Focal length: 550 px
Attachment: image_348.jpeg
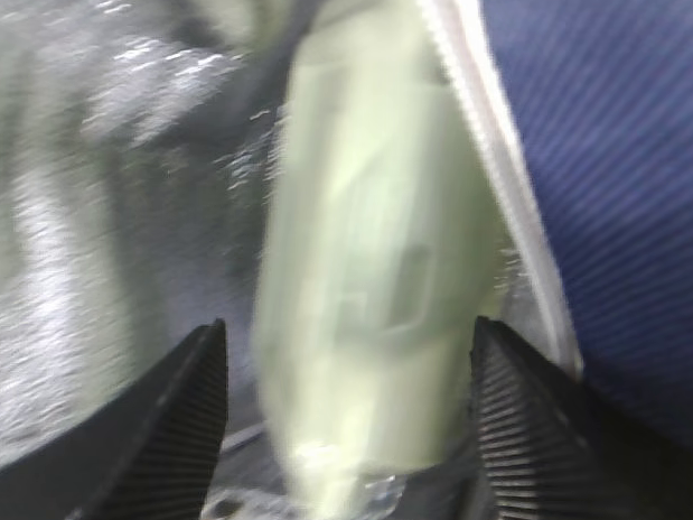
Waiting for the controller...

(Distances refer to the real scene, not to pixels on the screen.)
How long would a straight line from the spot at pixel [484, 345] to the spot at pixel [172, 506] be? It comes to 6.3 centimetres.
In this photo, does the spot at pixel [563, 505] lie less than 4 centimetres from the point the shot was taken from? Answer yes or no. no
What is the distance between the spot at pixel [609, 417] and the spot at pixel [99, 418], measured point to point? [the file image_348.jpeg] My estimate is 7.3 centimetres.
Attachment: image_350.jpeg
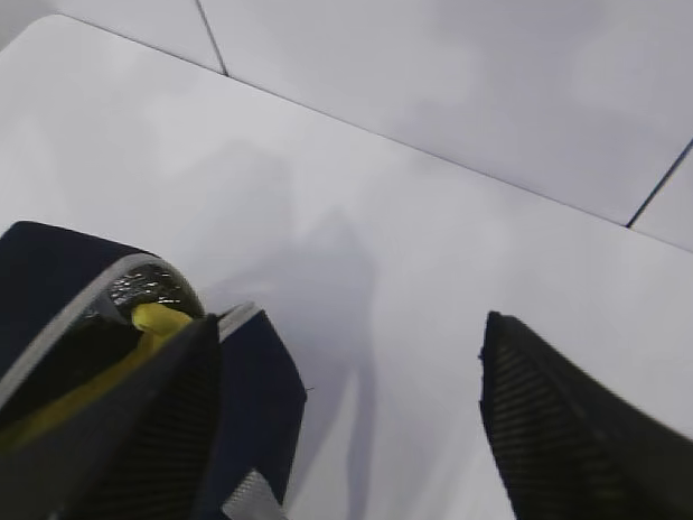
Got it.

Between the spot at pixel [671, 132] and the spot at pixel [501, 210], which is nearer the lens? The spot at pixel [671, 132], I think.
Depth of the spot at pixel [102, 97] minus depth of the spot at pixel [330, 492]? The gap is 18.6 centimetres.
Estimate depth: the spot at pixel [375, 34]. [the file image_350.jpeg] Maybe 40.8 centimetres.
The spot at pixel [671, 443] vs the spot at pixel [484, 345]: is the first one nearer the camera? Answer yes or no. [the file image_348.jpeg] yes
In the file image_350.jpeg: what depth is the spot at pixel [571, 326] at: The spot at pixel [571, 326] sits about 41.2 centimetres away.
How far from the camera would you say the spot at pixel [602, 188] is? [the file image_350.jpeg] The depth is 42.0 centimetres.
